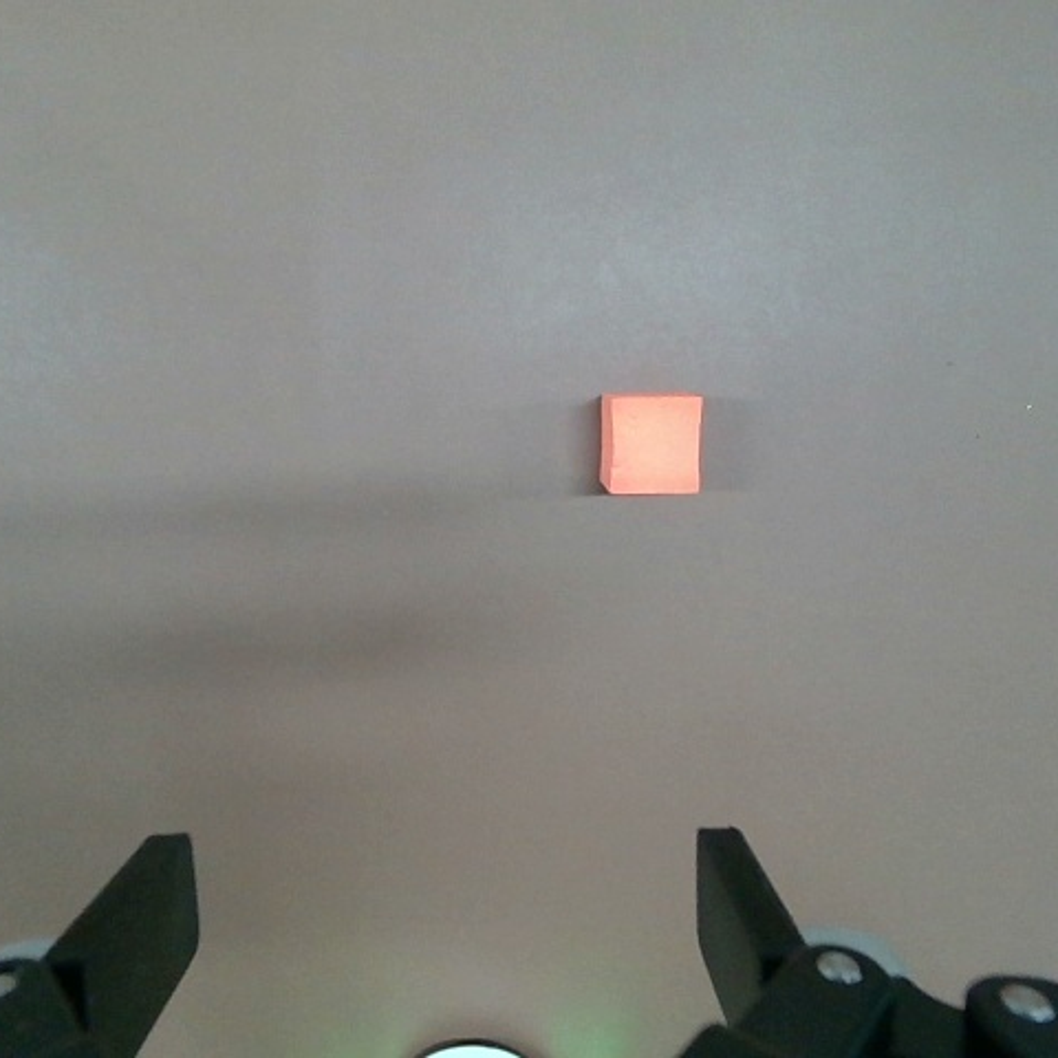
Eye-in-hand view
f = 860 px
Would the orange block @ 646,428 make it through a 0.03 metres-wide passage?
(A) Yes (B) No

(B)

